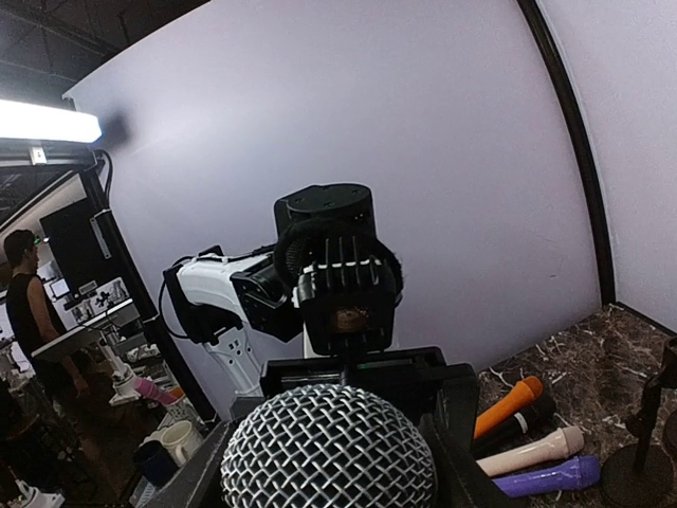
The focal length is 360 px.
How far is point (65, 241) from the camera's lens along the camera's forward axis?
0.737 metres

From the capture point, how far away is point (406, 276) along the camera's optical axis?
28.21 inches

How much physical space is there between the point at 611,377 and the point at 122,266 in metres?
0.998

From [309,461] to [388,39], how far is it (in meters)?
0.725

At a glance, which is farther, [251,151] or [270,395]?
[251,151]

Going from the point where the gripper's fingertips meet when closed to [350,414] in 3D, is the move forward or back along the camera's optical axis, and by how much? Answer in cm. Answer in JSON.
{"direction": "back", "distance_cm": 2.1}

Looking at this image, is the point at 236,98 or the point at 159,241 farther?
the point at 159,241

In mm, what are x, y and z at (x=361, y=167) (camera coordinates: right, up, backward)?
(61, 164, -671)

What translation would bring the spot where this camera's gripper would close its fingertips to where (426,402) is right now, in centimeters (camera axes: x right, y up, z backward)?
(5.1, -2.5, -8.0)

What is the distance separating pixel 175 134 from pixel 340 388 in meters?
0.704

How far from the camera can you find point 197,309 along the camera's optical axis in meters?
0.485

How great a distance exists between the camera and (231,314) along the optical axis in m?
0.521

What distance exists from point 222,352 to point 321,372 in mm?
355

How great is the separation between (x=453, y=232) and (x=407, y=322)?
208 millimetres

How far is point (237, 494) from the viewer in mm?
63

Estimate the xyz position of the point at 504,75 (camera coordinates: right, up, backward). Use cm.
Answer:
(36.0, 36.8, -62.4)

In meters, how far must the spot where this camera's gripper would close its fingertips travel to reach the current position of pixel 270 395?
0.101

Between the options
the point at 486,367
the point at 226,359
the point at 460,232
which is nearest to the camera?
the point at 226,359

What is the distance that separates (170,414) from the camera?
823 mm

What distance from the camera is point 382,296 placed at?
130mm

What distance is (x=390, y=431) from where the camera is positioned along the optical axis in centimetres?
7.1

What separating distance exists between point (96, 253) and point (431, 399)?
0.853 meters

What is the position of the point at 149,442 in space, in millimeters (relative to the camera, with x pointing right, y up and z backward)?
(-429, -449, -715)

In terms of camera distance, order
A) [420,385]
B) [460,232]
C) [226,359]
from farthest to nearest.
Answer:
[460,232]
[226,359]
[420,385]

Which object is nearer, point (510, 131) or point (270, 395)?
point (270, 395)

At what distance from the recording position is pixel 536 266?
71.2 centimetres

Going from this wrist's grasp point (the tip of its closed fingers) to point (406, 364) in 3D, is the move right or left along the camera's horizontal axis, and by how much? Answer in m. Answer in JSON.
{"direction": "right", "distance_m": 0.040}
